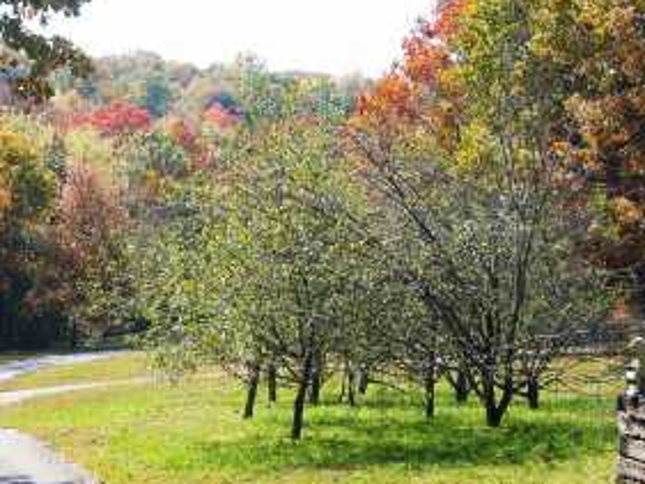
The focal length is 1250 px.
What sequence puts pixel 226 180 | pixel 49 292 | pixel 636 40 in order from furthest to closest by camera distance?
1. pixel 49 292
2. pixel 636 40
3. pixel 226 180

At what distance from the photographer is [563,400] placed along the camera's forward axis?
29.8 metres

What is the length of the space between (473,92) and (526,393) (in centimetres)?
1647

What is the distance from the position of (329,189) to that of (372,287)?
8.25ft

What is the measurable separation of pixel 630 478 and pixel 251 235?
10.6 m

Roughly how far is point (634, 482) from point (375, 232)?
9657 millimetres

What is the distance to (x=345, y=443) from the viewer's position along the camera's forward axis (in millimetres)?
23750

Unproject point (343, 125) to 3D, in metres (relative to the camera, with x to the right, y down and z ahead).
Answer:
(0.42, -2.47, 26.58)

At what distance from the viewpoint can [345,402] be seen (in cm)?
3267

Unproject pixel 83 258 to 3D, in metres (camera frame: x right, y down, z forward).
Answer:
(-14.61, 0.99, 75.61)

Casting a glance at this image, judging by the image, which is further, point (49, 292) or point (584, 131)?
point (49, 292)

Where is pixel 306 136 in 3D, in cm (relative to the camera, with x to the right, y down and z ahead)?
(-35, -225, 2675)

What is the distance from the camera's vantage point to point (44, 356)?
70347mm

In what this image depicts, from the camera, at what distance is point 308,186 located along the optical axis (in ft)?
81.3

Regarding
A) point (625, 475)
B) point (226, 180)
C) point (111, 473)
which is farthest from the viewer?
point (226, 180)

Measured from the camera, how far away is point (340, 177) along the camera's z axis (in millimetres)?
26070

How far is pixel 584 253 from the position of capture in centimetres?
3376

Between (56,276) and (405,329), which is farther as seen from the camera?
(56,276)

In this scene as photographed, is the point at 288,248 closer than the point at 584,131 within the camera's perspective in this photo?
Yes

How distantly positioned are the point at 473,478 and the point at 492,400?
6.05 metres

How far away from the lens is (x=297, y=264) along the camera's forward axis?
23.9m

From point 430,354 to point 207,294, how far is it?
4.63m

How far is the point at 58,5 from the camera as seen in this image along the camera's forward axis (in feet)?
56.8
